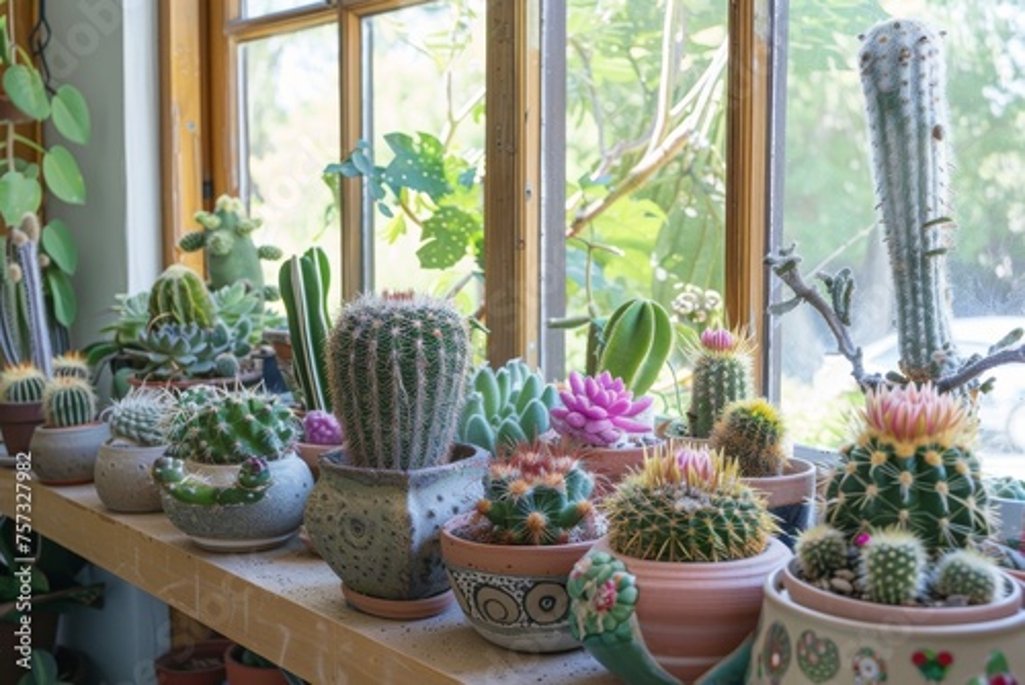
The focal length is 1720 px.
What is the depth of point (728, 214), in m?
1.586
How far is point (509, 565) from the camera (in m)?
1.234
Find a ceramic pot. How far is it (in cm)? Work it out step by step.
Position in the image: (392, 530)
Edges: (341, 577), (474, 446)
Size in pixels = √((474 - 341)² + (577 - 446)²) = 187 px
Actual size ≈ 14.6 cm
Distance = focal length × actual size / size in pixels = 1720 × 14.6 / 187 = 134.3 cm
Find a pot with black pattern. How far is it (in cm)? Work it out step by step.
Position in the image: (513, 587)
Edges: (441, 536), (579, 642)
Size in pixels = √((579 - 441)² + (642 - 536)²) = 174 px
Actual size ≈ 12.6 cm
Distance = focal length × actual size / size in pixels = 1720 × 12.6 / 174 = 124.6 cm
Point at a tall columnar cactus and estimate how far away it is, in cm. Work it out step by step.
Position in the image: (398, 378)
Edges: (396, 468), (400, 296)
Size in pixels = √((400 - 396)² + (468 - 296)²) = 172 px
Actual size ≈ 13.4 cm
Distance = focal length × actual size / size in pixels = 1720 × 13.4 / 172 = 134.0 cm
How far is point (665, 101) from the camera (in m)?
1.686
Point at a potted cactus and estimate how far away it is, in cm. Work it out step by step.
Position in the image: (396, 454)
Edges: (384, 614), (404, 294)
Size in pixels = √((404 - 384)² + (614 - 294)²) = 321 px
Actual size ≈ 25.0 cm
Distance = focal length × actual size / size in pixels = 1720 × 25.0 / 321 = 134.0 cm
